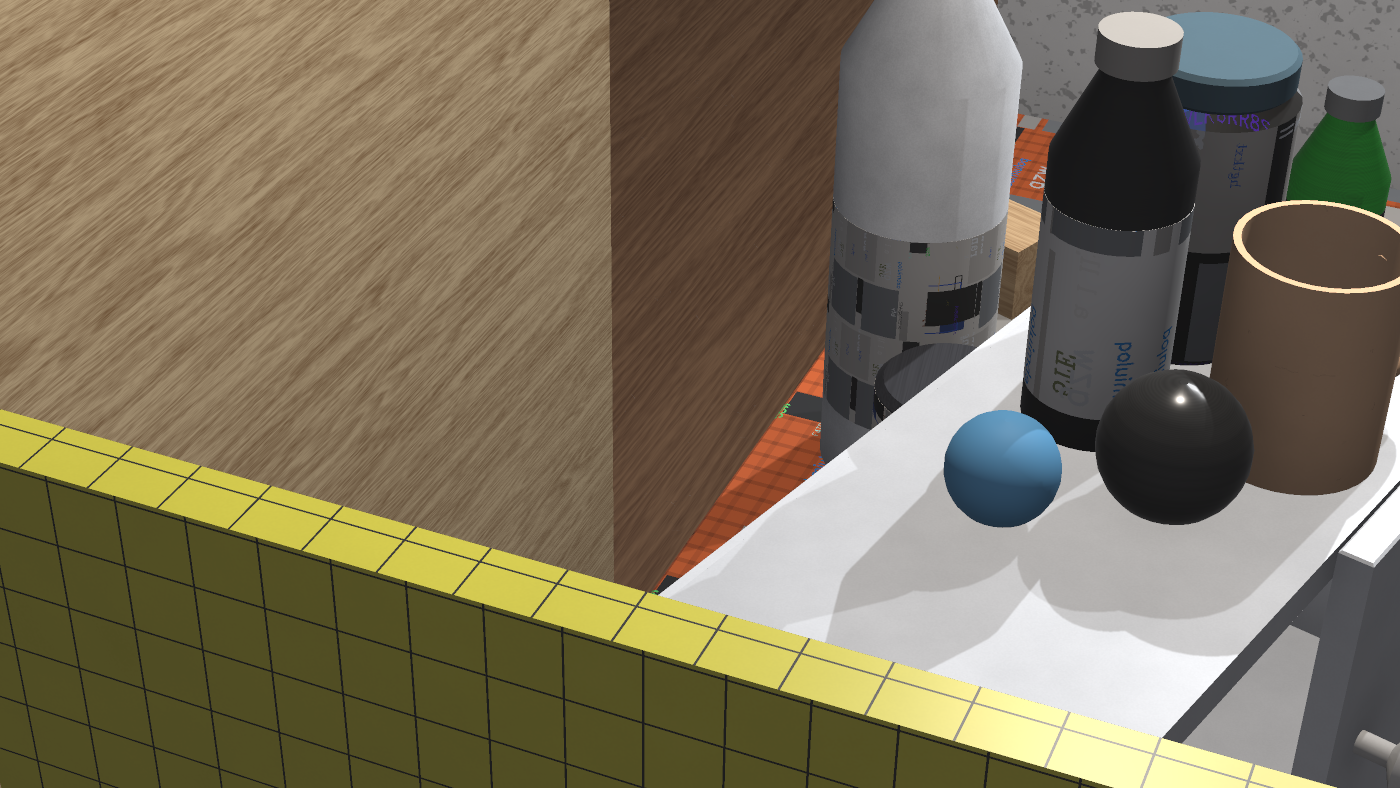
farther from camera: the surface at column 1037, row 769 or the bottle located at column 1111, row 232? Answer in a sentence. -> Between the surface at column 1037, row 769 and the bottle located at column 1111, row 232, the one lying at greater depth is the bottle located at column 1111, row 232.
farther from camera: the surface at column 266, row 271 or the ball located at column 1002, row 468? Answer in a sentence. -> Between the surface at column 266, row 271 and the ball located at column 1002, row 468, the one lying at greater depth is the surface at column 266, row 271.
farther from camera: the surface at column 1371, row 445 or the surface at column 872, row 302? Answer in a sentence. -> Between the surface at column 1371, row 445 and the surface at column 872, row 302, the one lying at greater depth is the surface at column 872, row 302.
